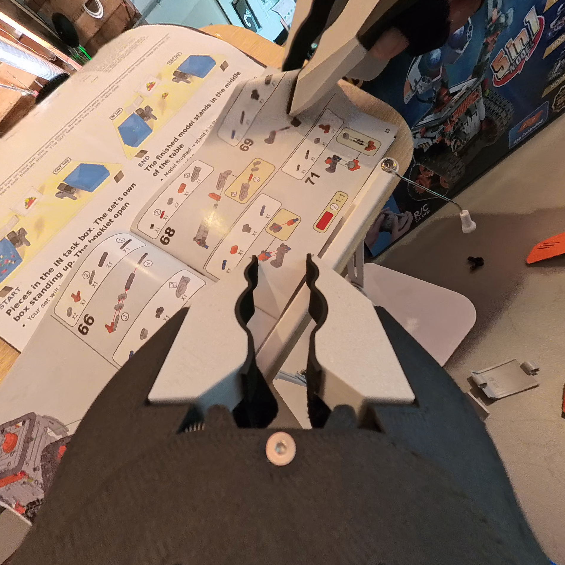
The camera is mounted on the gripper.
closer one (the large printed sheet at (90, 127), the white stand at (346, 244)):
The white stand.
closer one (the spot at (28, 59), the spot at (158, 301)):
The spot at (158, 301).
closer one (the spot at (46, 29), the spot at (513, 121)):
The spot at (513, 121).
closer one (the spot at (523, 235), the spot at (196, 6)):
The spot at (523, 235).
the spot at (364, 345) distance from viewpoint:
7.7 cm.
